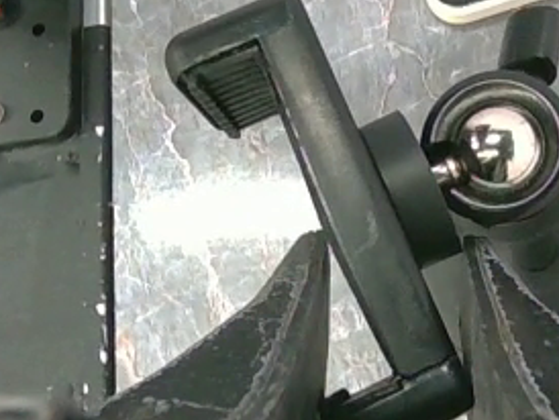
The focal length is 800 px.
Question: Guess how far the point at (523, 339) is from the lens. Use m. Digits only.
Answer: 0.094

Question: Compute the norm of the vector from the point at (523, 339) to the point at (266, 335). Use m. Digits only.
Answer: 0.031

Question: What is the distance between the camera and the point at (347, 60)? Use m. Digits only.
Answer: 0.330

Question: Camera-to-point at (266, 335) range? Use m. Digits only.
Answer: 0.101

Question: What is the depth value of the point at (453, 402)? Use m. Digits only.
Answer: 0.115

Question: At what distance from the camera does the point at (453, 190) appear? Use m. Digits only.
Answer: 0.130

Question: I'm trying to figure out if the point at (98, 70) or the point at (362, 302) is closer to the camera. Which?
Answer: point at (362, 302)

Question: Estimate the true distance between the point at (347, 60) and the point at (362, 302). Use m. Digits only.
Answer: 0.223

